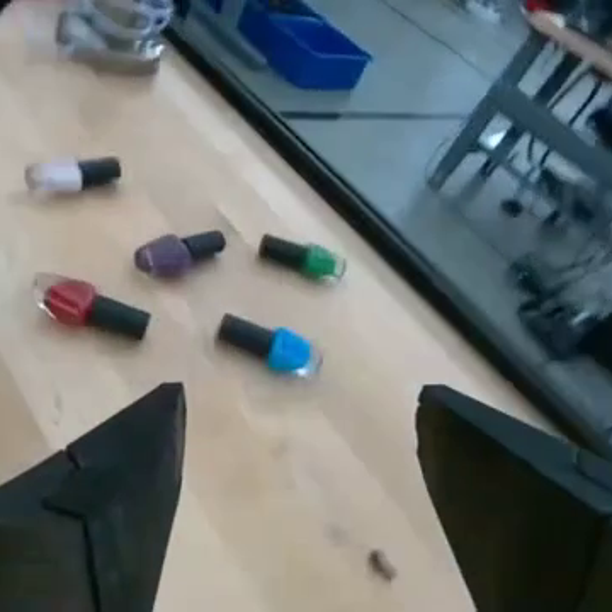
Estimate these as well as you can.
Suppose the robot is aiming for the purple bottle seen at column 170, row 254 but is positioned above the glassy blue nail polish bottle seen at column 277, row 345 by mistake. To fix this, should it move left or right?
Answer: Left.
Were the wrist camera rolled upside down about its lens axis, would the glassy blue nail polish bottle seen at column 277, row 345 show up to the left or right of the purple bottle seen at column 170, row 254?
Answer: Left.
